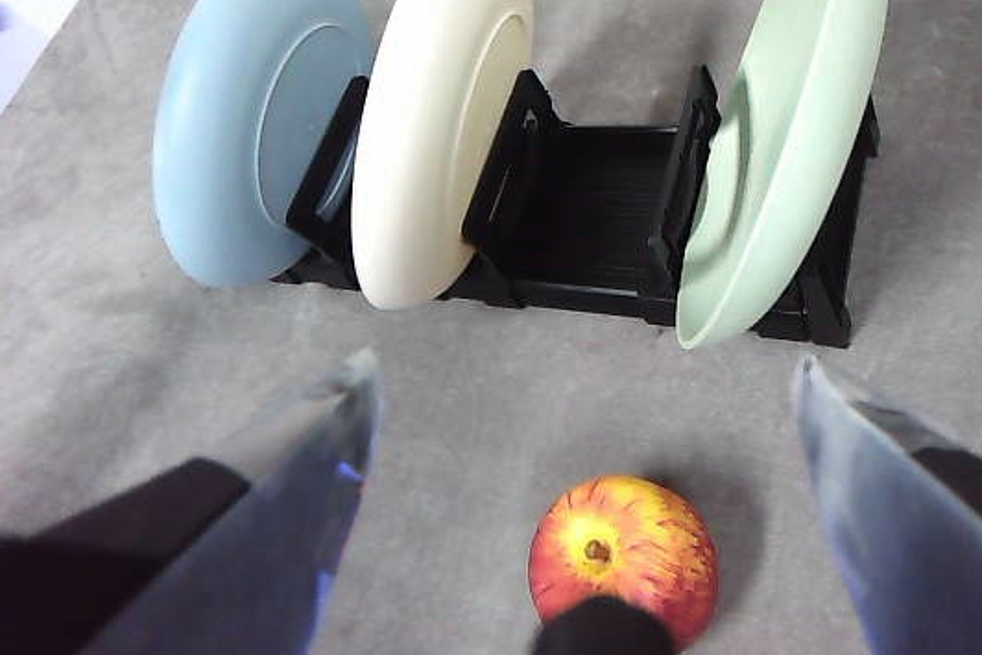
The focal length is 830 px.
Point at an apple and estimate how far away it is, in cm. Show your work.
Pixel: (622, 552)
Edges: (534, 536), (716, 576)
Apparent size = sqrt((716 - 534)^2 + (576 - 536)^2) = 186 px
True size ≈ 7.4 cm
Distance = focal length * true size / apparent size = 830 * 7.4 / 186 = 33.0 cm
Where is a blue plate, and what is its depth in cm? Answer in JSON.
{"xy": [253, 133], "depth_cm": 41.6}
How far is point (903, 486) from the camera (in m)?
0.099
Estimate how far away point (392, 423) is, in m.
0.463
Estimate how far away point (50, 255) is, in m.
0.669
